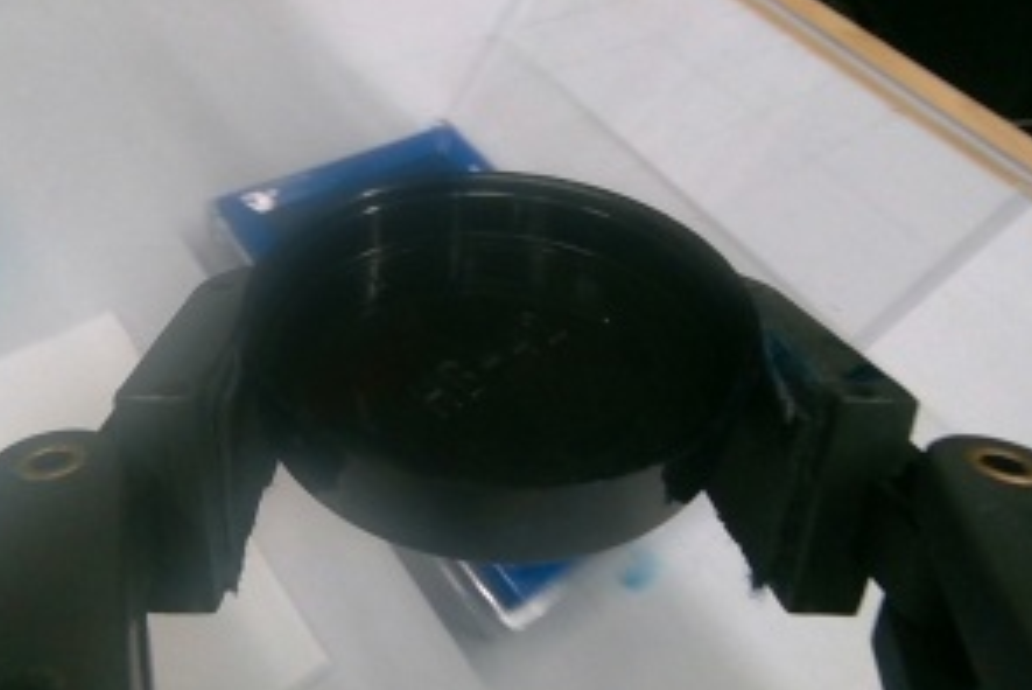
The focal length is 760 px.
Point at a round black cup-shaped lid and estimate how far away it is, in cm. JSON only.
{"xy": [502, 348], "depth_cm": 11.0}
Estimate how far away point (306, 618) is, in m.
0.162
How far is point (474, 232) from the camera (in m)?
0.130
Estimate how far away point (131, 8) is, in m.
0.289
